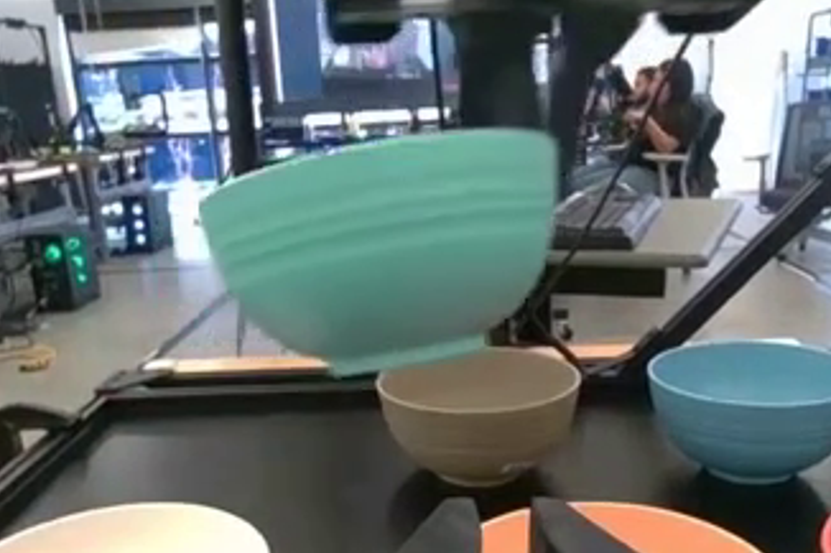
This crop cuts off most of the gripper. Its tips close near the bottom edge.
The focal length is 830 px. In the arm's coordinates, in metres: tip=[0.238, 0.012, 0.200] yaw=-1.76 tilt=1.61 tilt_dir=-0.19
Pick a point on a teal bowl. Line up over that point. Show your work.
Teal bowl: at (383, 243)
Where the gripper would land: below the image
Gap right in the image ≈ -0.027 m
Gap up in the image ≈ 0.192 m
Image right, in the arm's axes = (cos(yaw), sin(yaw)) = (cos(-1.76), sin(-1.76)) = (-0.188, -0.982)
Image up, in the arm's axes = (-sin(yaw), cos(yaw)) = (0.982, -0.188)
Move = gap right · image right + gap up · image up = -0.027 · (-0.188, -0.982) + 0.192 · (0.982, -0.188) = (0.194, -0.010) m
New position = tip + move = (0.238, 0.012) + (0.194, -0.010) = (0.432, 0.002) m
Distance to move = √(0.194² + (-0.010)²) = 0.194 m
Lined up already (within 0.02 m)? 0.194 ≥ 0.02, so no
